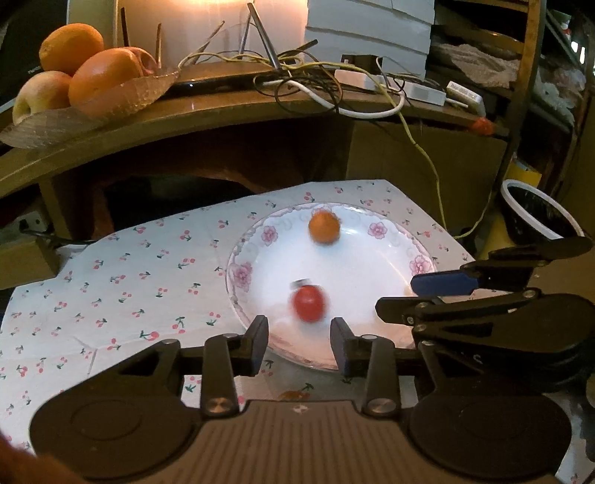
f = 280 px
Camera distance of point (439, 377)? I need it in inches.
2.7in
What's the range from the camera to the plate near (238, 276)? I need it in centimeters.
22.0cm
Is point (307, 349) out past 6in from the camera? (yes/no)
yes
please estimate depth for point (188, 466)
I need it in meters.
0.039m
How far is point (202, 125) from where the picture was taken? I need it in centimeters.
25.1cm
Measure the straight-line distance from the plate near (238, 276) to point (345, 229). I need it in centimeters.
12.4cm
